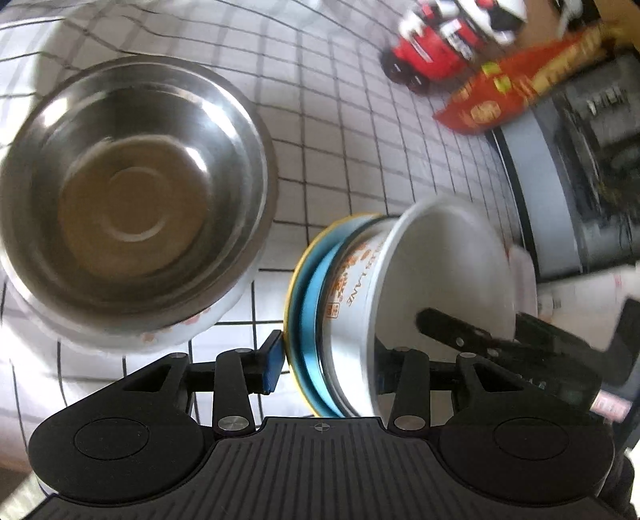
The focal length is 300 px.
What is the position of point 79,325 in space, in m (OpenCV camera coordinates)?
(-0.115, 0.030, 0.106)

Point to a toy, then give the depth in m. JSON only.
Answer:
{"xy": [447, 36], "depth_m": 0.273}

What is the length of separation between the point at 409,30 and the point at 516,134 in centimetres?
32.2

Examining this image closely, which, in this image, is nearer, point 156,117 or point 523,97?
point 156,117

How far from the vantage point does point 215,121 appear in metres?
0.181

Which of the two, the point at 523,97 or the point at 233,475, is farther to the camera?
the point at 523,97

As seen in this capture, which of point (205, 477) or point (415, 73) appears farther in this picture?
point (415, 73)

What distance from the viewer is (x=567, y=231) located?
0.374 meters

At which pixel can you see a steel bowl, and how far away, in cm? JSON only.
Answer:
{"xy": [131, 199], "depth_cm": 17.4}

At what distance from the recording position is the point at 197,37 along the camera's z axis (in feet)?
0.748

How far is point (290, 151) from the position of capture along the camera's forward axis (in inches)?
10.28

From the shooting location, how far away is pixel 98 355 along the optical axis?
0.494 ft

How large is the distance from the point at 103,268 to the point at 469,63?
0.474 meters

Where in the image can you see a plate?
(304, 304)

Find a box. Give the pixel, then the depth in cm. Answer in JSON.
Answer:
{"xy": [520, 88], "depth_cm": 29.2}

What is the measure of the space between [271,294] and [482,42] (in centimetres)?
40.3

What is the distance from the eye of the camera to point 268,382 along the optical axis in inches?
3.91

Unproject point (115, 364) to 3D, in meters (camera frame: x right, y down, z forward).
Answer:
(-0.137, 0.068, 0.157)

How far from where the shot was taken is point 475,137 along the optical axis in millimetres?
476

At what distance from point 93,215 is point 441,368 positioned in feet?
0.709

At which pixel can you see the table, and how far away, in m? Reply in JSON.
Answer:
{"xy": [332, 131], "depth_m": 0.291}

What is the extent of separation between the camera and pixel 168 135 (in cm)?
18.5
